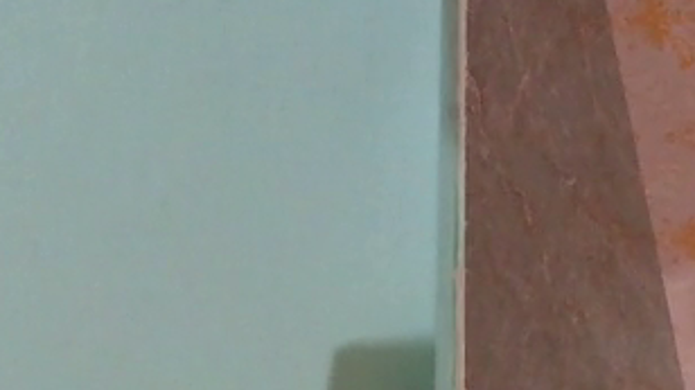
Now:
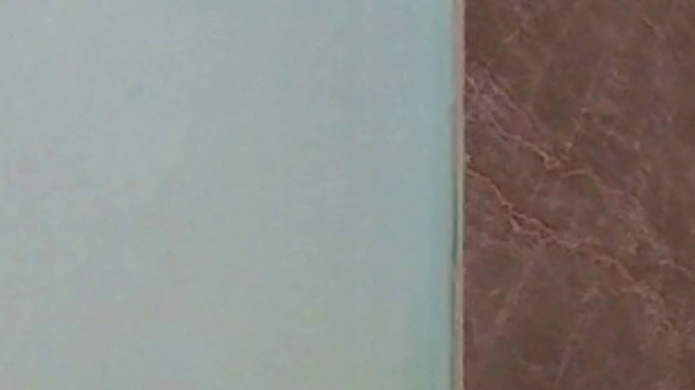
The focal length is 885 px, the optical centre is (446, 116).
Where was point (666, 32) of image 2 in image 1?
hidden
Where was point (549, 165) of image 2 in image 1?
hidden
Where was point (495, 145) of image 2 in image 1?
hidden
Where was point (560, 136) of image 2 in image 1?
hidden
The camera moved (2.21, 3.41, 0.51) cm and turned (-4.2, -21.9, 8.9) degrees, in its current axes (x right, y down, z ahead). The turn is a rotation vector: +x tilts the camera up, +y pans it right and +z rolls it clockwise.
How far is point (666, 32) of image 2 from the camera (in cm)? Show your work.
Match in image 1: hidden, so can't triangulate
Depth ≈ 26.0 cm
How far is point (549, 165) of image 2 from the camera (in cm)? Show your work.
Match in image 1: hidden, so can't triangulate
Depth ≈ 22.7 cm
